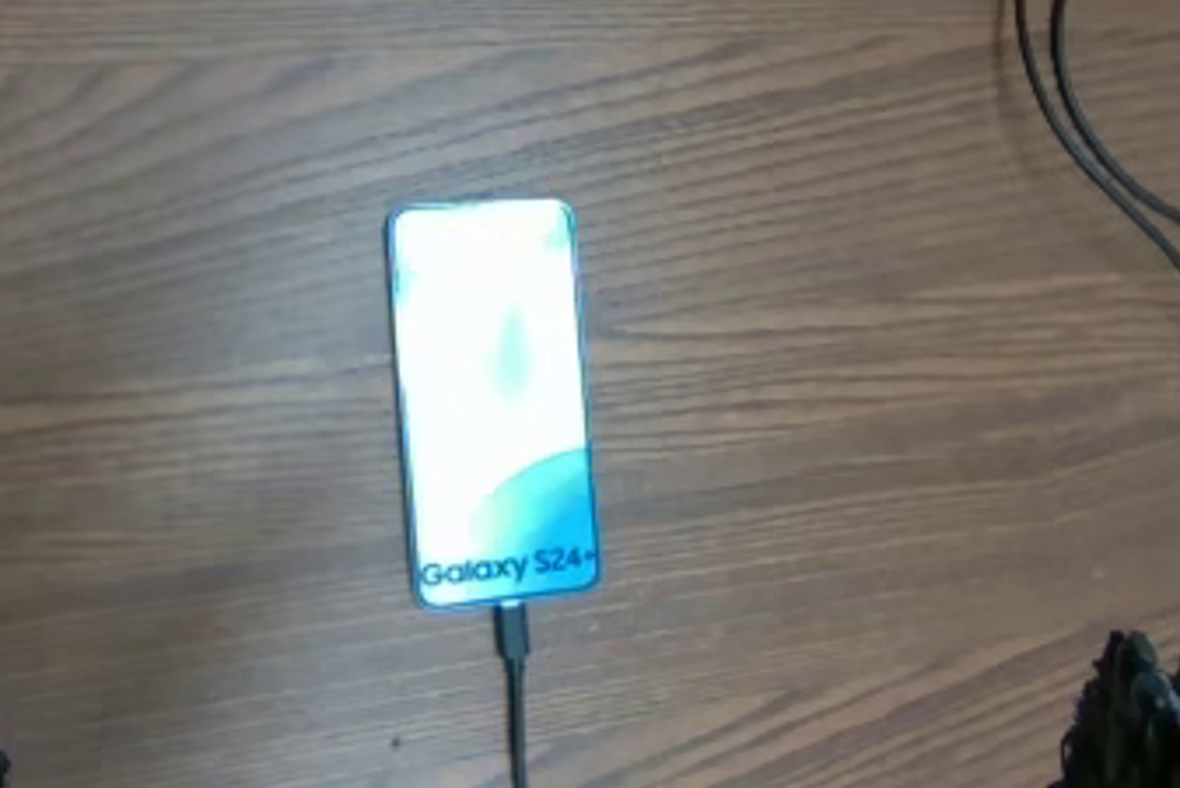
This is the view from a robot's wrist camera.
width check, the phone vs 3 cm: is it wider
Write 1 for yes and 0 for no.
1
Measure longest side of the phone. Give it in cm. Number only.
15.9
